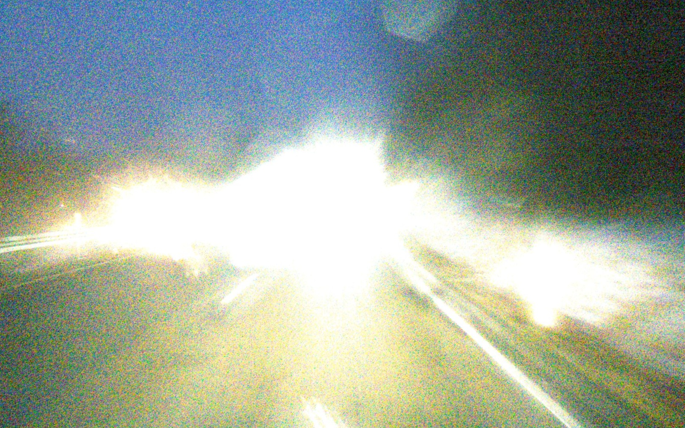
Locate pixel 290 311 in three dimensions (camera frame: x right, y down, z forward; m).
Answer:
(-0.73, 1.30, 9.66)

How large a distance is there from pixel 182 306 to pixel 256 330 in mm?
2172

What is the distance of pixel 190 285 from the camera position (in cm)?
1228

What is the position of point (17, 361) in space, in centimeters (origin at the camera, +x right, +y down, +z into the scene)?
(-307, 132, 654)

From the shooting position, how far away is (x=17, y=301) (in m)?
10.1

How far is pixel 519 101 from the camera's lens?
81.7ft

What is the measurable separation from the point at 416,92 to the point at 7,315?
36.6 metres

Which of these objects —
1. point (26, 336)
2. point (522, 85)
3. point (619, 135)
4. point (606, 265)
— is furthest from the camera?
point (522, 85)

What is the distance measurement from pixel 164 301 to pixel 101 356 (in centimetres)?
368

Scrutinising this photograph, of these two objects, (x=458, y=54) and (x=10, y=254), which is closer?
(x=10, y=254)

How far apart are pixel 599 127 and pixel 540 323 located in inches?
372

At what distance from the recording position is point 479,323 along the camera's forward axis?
28.6 ft

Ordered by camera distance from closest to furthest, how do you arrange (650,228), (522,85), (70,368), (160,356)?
(70,368)
(160,356)
(650,228)
(522,85)

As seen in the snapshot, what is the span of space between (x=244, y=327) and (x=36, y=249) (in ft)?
26.0

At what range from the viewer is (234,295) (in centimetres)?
1106

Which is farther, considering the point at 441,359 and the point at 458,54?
the point at 458,54

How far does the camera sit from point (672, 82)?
47.4 ft

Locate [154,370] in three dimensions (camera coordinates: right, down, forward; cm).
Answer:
(-167, 133, 617)

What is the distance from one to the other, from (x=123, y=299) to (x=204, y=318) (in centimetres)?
237

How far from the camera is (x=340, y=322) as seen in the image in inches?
350

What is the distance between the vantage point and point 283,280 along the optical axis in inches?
526

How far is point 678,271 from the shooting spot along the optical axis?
8818 millimetres

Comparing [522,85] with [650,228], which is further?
[522,85]
